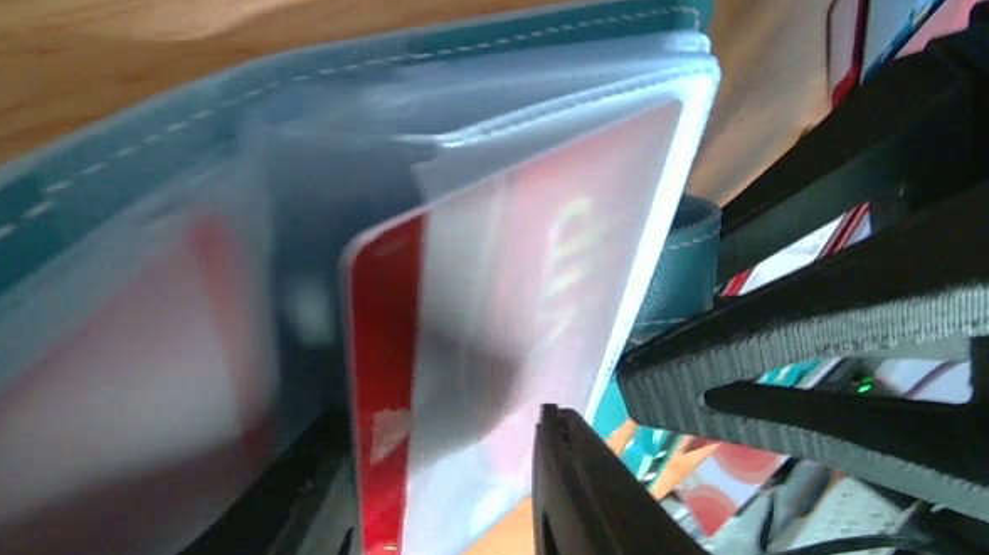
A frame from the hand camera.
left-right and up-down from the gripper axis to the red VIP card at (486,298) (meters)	right 0.004 and up 0.027
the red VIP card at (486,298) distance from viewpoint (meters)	0.081
